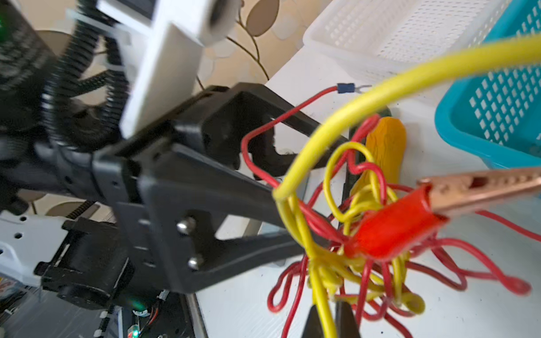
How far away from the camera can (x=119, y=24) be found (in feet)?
0.471

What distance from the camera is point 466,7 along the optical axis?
0.407m

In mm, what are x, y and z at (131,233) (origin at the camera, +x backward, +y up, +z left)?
(-157, -28, 62)

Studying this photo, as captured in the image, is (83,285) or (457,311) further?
(83,285)

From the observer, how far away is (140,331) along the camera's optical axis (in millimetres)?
440

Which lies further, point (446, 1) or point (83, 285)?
point (446, 1)

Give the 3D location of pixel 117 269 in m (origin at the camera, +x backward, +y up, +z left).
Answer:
(-0.410, -0.111, 0.177)

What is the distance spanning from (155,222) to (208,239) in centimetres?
2.7

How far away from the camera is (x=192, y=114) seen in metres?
0.172

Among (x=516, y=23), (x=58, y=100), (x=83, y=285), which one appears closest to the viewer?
(x=58, y=100)

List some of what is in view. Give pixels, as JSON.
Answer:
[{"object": "red alligator clip", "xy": [400, 223]}, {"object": "yellow cable", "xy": [319, 292]}]

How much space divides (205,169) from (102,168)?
44 mm

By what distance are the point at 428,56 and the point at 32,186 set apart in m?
0.458

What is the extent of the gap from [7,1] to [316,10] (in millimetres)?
677

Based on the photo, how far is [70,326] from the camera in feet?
1.927

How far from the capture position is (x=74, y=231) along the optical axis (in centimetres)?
39.9

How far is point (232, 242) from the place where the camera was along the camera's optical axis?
0.516 feet

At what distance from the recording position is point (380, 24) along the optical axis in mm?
480
